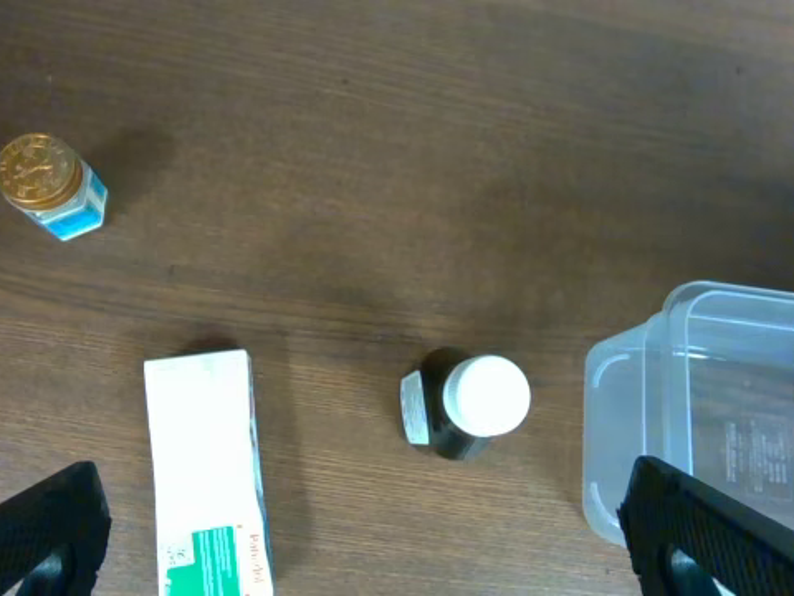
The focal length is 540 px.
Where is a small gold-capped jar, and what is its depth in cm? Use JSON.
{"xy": [47, 184], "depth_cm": 26.6}
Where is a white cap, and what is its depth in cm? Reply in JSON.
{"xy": [477, 403], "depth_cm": 20.0}
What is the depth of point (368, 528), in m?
0.29
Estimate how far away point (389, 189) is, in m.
0.34
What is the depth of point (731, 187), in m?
0.37
